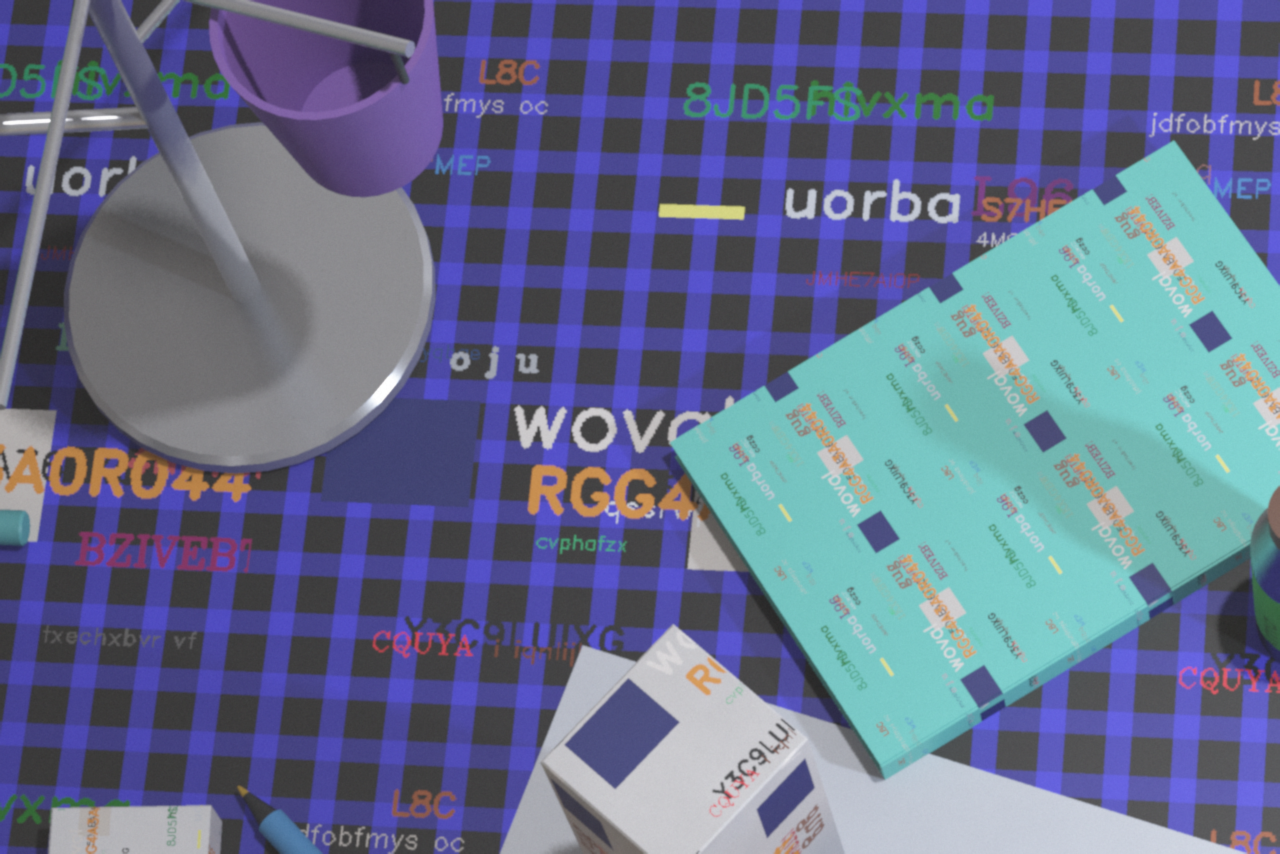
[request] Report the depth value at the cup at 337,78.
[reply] 195 cm
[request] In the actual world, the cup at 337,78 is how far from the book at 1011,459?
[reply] 32 cm
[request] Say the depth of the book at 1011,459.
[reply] 208 cm
